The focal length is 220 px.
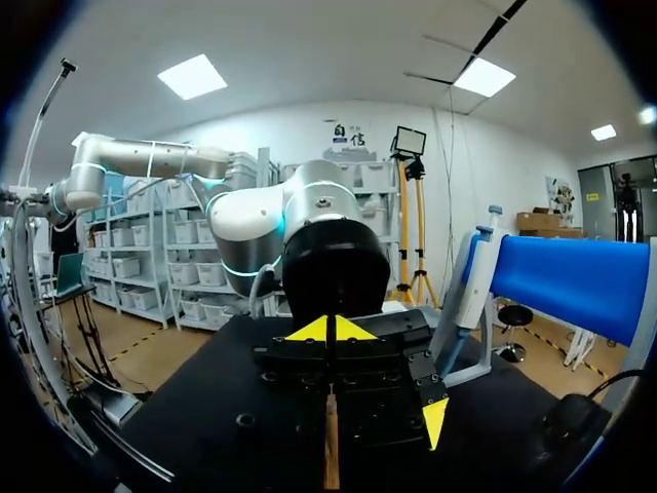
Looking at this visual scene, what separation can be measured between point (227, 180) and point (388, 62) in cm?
192.5

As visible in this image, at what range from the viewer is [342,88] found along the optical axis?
2.04m

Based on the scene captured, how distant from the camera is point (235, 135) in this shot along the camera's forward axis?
2275 mm

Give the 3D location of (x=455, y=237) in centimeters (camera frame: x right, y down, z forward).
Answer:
(150.0, -2.4, 236.2)

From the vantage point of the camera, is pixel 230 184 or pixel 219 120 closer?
pixel 230 184

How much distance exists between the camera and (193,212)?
225.5 centimetres

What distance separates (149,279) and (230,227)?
9.204ft

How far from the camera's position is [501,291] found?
0.597 ft

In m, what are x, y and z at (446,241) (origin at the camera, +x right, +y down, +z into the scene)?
(1.351, 0.026, 2.345)

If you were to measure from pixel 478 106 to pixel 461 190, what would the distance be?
1.27 meters

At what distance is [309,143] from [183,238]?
1731mm

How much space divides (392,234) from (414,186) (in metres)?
0.64

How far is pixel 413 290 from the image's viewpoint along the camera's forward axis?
2.20 metres

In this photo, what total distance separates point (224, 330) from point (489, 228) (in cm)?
67.7

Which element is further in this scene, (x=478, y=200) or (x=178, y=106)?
(x=478, y=200)

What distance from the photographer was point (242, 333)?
542mm

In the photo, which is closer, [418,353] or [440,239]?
[418,353]

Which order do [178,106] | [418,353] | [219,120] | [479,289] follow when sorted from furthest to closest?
[219,120], [178,106], [479,289], [418,353]

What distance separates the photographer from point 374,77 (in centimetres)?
180.2

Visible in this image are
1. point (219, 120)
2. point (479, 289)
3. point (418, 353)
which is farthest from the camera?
point (219, 120)

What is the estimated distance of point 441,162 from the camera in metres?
2.31

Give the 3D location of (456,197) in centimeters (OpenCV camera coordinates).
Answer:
(152.9, -52.0, 234.5)

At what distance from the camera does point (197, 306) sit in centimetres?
186.6
